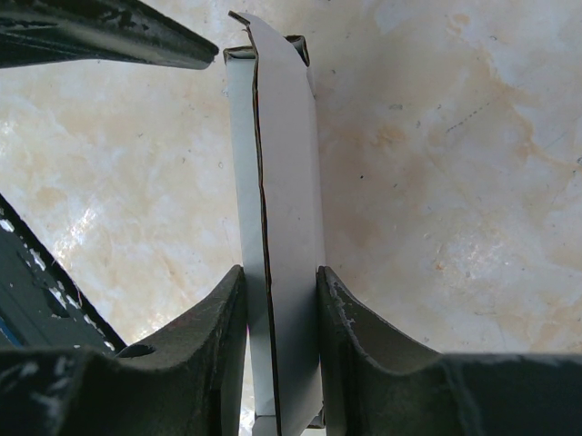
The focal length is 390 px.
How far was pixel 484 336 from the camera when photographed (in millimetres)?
193

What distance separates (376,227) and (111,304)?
177 millimetres

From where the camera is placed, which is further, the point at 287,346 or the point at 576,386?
the point at 287,346

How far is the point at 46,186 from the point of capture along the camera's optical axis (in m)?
0.25

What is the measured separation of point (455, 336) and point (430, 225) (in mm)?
59

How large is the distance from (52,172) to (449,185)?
23.5cm

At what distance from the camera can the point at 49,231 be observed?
0.846 ft

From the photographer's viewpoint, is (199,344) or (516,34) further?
(516,34)

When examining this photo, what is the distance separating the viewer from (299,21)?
191 millimetres

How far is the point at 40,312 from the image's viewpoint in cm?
27.0

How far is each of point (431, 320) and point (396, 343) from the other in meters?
0.13

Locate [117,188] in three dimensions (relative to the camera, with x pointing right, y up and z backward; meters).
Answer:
(-0.104, 0.018, -0.237)

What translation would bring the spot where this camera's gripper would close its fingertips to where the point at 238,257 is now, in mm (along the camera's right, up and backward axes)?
(-27, -1, -74)

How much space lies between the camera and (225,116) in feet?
0.69

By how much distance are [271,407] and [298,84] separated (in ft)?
0.32

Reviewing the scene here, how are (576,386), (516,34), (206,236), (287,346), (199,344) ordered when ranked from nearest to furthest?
(576,386)
(199,344)
(287,346)
(516,34)
(206,236)

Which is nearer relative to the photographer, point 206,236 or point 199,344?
point 199,344

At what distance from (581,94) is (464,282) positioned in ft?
0.32

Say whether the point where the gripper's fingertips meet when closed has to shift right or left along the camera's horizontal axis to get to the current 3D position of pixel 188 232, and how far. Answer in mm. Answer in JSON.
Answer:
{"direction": "left", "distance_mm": 57}

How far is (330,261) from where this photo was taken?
208 mm

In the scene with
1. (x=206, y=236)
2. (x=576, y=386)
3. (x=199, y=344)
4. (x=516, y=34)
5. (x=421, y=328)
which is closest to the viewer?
(x=576, y=386)

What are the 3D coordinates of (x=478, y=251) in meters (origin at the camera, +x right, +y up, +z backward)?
(0.090, -0.016, -0.187)

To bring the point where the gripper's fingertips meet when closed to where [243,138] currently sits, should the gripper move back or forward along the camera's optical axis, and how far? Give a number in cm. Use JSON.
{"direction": "back", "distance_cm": 3.4}

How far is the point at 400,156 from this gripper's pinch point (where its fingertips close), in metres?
0.09

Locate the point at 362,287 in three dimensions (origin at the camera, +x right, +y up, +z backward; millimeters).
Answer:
(38, -37, -206)

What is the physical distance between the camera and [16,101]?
0.25m

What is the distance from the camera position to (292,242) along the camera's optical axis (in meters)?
0.12
